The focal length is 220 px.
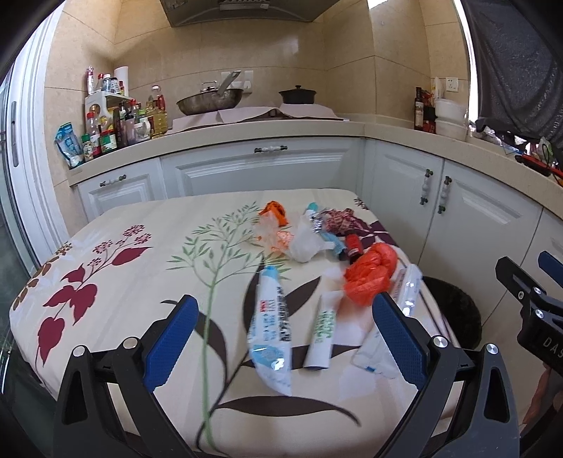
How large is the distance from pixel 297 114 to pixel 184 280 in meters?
0.736

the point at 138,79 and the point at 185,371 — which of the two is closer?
the point at 185,371

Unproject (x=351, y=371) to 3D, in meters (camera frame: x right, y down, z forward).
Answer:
(0.057, 0.113, 0.150)

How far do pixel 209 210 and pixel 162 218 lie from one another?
0.115m

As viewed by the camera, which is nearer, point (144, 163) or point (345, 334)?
point (345, 334)

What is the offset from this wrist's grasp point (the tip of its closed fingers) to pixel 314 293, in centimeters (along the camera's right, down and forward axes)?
(3.3, 2.9, 10.5)

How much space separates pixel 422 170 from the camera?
56.7cm

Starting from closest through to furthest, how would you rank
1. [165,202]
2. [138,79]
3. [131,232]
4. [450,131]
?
[131,232]
[165,202]
[450,131]
[138,79]

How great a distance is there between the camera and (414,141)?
54.6cm

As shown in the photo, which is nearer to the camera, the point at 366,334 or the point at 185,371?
the point at 185,371

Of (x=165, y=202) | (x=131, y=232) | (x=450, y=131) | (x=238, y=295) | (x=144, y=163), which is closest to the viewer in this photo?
(x=238, y=295)

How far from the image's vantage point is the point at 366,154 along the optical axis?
0.828 metres

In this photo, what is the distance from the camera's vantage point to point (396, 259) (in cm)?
22.7

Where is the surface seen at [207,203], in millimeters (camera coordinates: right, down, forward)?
(-185, -79, 490)

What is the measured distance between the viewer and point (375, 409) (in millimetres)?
115

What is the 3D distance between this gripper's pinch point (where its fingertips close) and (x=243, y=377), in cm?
9.1

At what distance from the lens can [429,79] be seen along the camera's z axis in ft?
2.531

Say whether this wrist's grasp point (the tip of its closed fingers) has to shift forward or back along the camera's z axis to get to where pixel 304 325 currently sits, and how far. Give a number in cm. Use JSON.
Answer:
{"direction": "forward", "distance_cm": 6.8}

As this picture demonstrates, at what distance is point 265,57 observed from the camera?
3.117 feet

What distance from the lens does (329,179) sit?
2.797 ft

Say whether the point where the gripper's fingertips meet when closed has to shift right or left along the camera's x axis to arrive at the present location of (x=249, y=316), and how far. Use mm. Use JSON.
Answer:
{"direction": "left", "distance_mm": 36}

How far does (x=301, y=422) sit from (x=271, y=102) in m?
1.363

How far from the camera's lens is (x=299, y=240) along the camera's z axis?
0.881 ft

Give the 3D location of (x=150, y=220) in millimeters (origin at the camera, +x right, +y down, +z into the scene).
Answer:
(-311, -37, 431)

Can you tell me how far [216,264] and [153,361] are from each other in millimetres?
230

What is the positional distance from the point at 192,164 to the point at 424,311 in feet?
2.447

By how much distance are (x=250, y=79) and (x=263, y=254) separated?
1.105m
